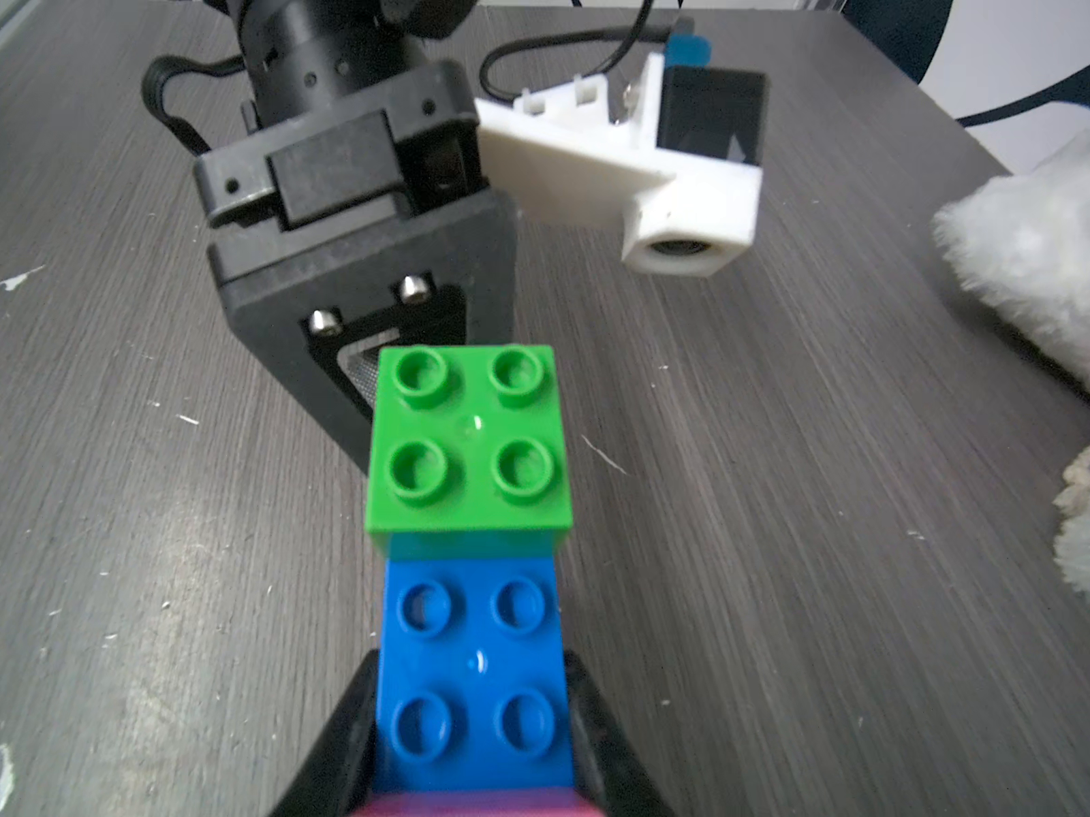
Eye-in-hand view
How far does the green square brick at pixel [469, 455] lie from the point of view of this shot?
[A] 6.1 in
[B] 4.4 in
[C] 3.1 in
C
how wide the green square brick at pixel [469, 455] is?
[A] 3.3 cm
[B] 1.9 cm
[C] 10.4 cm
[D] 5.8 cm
A
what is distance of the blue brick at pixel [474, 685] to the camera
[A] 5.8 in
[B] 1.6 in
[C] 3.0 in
C
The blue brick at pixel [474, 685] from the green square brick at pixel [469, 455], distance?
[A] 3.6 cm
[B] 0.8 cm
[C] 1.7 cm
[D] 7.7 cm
A
